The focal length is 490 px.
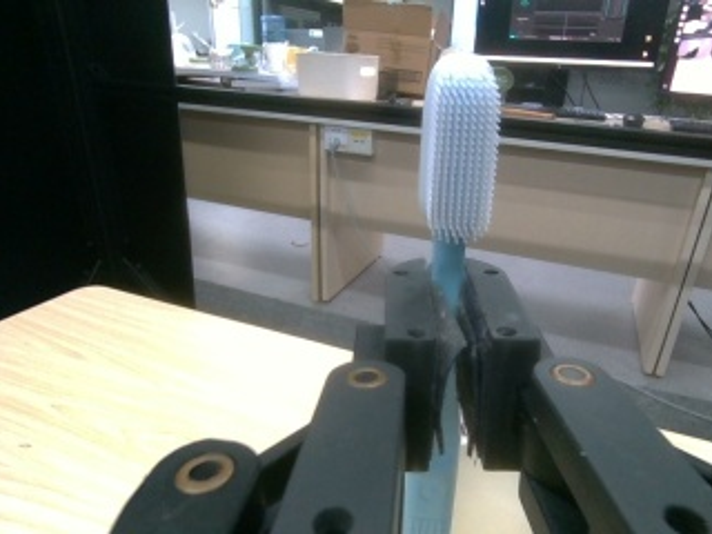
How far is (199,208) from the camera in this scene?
2857 millimetres

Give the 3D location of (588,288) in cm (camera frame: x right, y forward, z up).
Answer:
(97.4, 194.6, -8.8)

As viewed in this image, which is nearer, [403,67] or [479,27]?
[479,27]

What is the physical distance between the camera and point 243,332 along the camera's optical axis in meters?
0.494

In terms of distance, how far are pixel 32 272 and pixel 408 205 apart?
3.448 feet

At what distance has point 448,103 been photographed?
7.7 centimetres

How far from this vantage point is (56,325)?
0.504 meters

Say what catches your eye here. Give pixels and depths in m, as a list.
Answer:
- blue toothbrush (457, 167): 0.080 m

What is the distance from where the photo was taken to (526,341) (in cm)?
7.2

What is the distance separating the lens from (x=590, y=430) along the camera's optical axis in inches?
2.20

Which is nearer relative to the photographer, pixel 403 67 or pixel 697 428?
pixel 697 428

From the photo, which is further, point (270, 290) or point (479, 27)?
point (270, 290)

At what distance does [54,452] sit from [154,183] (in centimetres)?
103.0

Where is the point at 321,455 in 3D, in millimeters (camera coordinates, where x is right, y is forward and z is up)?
(-4, 56, -21)

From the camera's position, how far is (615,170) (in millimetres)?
1226

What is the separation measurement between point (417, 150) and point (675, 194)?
71.3cm

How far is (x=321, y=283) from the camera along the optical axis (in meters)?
1.774

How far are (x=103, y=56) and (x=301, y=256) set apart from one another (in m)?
1.186
